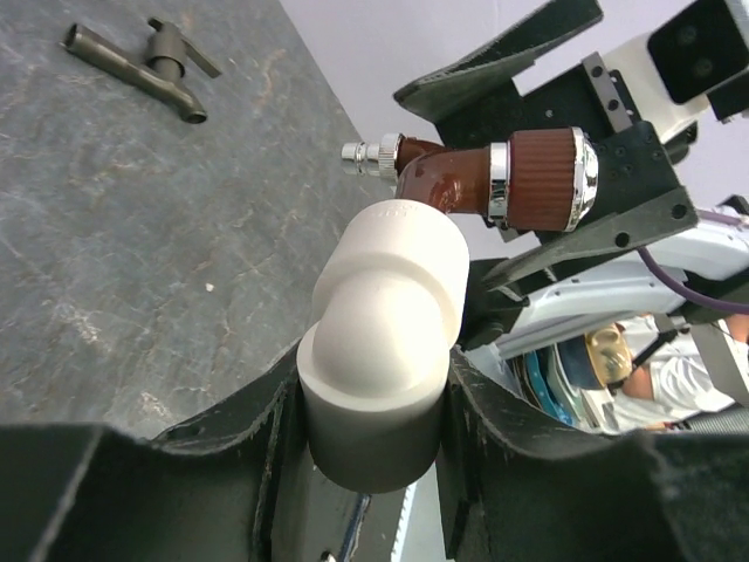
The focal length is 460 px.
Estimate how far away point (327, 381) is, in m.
0.097
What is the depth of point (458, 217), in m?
0.818
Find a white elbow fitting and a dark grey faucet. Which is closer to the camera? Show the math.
White elbow fitting: at (372, 356), depth ≈ 9.2 cm
Dark grey faucet: at (157, 75), depth ≈ 35.3 cm
Comparison: 9.2 < 35.3
Closer: white elbow fitting
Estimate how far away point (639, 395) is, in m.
1.360
